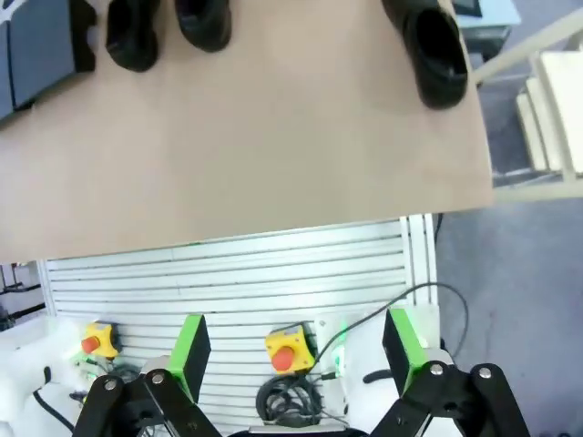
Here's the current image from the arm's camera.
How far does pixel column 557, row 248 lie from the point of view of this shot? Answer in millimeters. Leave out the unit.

1164

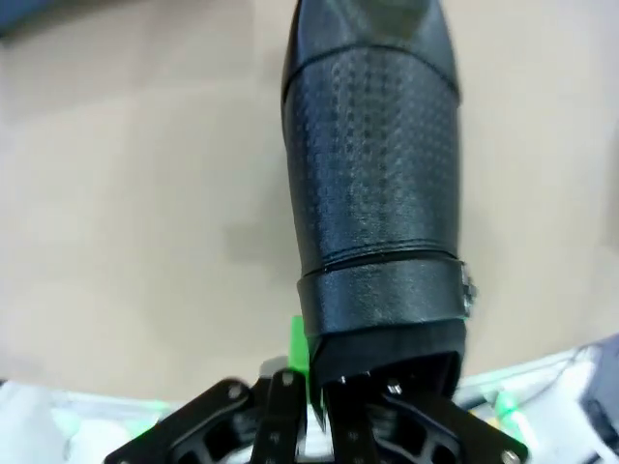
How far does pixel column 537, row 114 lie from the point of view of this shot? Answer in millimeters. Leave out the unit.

220

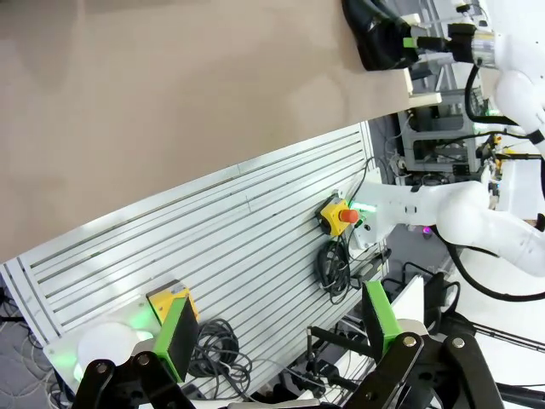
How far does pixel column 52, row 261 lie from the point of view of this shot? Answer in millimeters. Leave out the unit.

439

